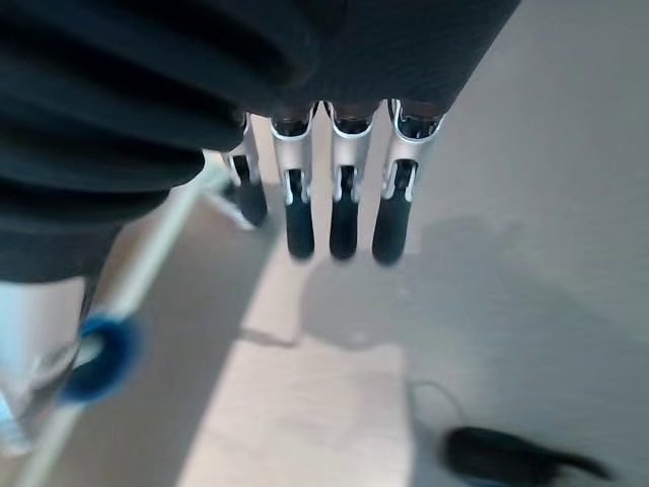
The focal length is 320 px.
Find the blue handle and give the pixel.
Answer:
(102, 355)

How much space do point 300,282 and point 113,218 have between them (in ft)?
1.784

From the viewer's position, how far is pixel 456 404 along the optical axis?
480mm

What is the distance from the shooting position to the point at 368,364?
542mm

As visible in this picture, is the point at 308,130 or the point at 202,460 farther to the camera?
the point at 202,460

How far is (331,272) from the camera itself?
2.084ft

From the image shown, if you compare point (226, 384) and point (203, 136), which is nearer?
point (203, 136)

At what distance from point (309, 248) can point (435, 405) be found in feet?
1.477

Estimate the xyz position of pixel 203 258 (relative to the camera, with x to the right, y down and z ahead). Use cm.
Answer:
(-24.8, -0.1, 75.4)

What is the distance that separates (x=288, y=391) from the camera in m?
0.562

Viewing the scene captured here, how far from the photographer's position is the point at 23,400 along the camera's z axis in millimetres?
205

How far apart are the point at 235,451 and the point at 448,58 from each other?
62.1 centimetres

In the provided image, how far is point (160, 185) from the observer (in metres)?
0.088

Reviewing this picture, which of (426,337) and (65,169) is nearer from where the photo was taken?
(65,169)

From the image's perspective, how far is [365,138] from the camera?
0.127 metres

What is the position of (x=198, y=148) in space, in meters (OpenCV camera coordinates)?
(-0.027, -0.027, 0.079)

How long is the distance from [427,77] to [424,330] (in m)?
0.513

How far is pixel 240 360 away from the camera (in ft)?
2.002
